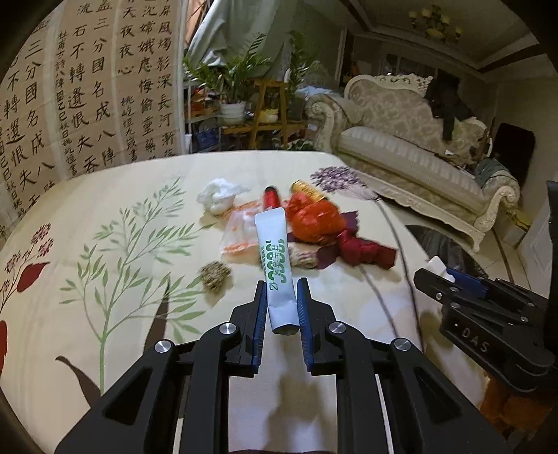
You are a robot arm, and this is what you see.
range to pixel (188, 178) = 324 millimetres
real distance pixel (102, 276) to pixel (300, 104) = 1389 millimetres
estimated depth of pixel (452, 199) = 1180 millimetres
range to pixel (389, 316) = 167 millimetres
